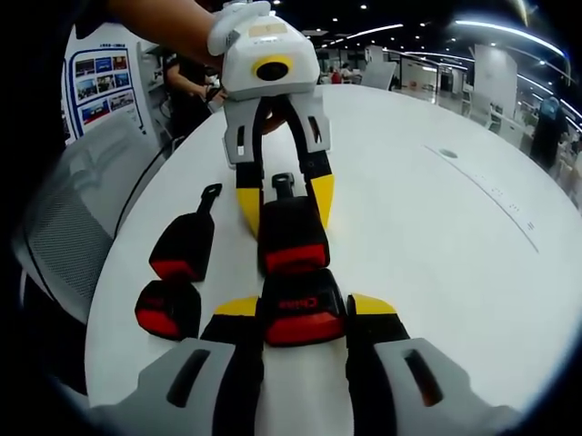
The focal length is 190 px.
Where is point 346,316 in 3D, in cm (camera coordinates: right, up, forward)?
(2.9, -6.0, 10.0)

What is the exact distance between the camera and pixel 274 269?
0.133 meters

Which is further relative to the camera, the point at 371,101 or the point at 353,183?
the point at 371,101

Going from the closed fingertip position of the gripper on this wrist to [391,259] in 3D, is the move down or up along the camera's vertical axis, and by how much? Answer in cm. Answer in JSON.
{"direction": "up", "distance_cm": 2.3}

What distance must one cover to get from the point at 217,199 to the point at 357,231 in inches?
7.15

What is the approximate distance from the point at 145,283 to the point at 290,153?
0.290m

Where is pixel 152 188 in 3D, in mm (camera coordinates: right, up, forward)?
(-296, 54, 310)

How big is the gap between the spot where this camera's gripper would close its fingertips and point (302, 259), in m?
0.031

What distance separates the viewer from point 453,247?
145 millimetres

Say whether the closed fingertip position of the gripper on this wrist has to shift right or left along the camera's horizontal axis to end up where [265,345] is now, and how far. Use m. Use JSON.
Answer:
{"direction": "left", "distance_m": 0.025}

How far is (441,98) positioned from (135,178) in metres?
5.938

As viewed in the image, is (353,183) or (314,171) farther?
(353,183)

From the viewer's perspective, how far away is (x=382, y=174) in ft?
0.816

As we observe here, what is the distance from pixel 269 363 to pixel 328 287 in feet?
0.220

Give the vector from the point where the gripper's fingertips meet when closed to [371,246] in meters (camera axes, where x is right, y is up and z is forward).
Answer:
(0.063, 0.033, 0.038)

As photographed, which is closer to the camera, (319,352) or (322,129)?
(319,352)

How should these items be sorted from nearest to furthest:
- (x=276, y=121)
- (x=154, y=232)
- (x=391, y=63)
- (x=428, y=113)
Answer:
(x=276, y=121), (x=154, y=232), (x=428, y=113), (x=391, y=63)

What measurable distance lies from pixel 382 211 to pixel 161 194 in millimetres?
348

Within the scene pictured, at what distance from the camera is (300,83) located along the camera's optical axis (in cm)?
11.8

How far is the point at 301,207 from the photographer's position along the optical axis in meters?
0.165

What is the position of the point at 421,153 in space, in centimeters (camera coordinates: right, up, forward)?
(23.3, 11.6, 29.4)

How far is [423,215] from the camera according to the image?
18.3 cm

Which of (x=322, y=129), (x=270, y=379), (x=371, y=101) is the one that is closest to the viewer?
(x=270, y=379)

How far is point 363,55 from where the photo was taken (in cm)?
399.6

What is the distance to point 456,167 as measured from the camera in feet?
0.821

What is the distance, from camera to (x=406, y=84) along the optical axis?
3947mm
